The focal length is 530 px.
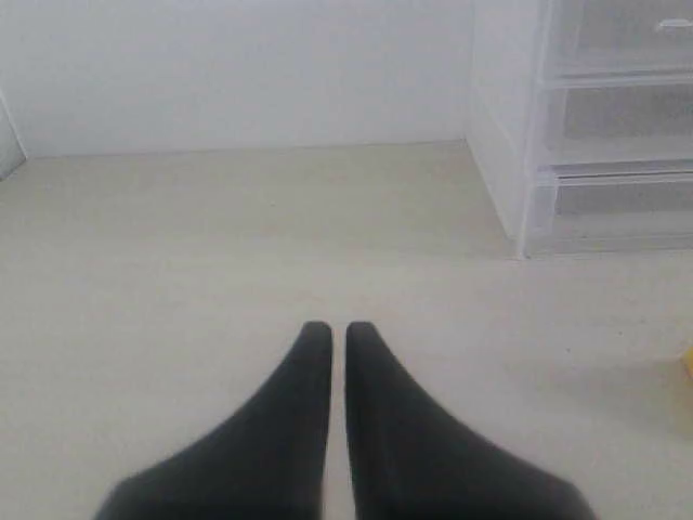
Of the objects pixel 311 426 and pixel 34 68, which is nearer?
pixel 311 426

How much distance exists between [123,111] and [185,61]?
11.0 cm

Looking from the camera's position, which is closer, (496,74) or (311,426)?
(311,426)

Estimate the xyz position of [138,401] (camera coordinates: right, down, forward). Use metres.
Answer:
(-0.135, 0.109, 0.352)

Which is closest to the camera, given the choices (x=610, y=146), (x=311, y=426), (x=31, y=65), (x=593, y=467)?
(x=311, y=426)

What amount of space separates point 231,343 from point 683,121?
0.389 metres

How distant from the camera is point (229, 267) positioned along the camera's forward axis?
47.5cm

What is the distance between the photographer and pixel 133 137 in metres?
0.692

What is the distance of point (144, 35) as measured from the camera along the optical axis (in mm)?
615

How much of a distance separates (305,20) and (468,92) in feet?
0.677

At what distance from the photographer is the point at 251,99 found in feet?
2.151

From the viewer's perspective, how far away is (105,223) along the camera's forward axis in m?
0.556

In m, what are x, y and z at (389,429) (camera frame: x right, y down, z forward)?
(0.006, 0.025, 0.070)

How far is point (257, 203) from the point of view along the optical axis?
0.572m

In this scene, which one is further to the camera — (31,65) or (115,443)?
(31,65)

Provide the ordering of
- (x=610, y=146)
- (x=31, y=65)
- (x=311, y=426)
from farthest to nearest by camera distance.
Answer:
(x=31, y=65) → (x=610, y=146) → (x=311, y=426)

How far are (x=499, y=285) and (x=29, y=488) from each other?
1.128ft

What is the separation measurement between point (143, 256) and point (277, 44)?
0.945 ft

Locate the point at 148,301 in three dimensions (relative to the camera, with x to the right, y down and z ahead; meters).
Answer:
(-0.161, 0.054, 0.441)

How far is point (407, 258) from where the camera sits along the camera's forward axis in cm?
46.9

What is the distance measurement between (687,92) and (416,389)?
43.4cm

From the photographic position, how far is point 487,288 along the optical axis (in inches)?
16.85

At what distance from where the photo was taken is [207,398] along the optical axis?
0.350 metres
